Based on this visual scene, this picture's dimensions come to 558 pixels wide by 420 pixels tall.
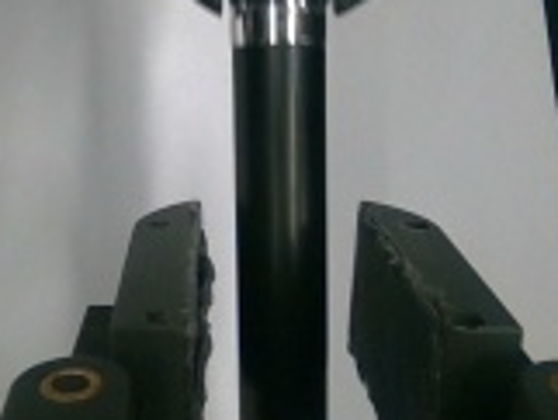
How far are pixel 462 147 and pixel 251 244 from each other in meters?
0.105

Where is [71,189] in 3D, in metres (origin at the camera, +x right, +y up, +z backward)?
(-0.045, 0.004, -0.157)

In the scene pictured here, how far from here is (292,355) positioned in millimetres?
84

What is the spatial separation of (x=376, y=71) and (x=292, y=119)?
101 mm

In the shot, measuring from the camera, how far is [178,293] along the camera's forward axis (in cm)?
8.2

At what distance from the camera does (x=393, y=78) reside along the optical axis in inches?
7.01

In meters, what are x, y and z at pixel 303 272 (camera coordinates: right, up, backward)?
(0.002, -0.007, -0.084)

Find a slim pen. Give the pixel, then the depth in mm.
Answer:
(282, 324), 83 mm

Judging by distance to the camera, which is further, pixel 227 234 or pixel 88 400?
pixel 227 234

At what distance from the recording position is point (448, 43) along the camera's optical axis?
18.3 cm

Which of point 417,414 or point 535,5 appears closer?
point 417,414

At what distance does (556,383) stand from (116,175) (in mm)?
109

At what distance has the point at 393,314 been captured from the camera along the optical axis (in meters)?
0.090

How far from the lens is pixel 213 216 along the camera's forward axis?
161 mm

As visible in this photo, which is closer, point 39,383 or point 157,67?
point 39,383

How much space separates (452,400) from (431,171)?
10.2 centimetres

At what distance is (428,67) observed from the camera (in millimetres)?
180

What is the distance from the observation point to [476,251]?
0.560ft
